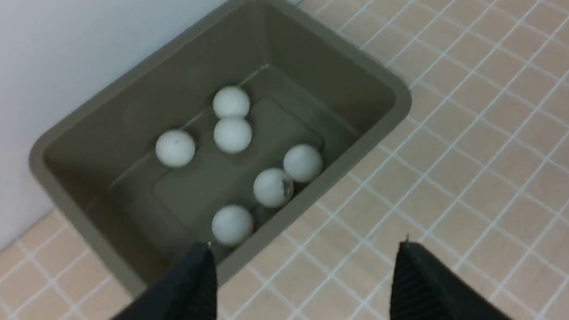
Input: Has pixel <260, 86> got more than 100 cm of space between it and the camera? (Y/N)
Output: N.
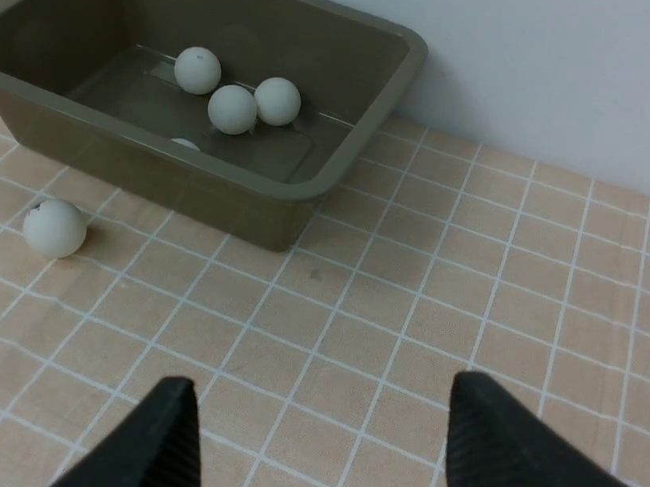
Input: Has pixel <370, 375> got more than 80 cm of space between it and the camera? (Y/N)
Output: N.
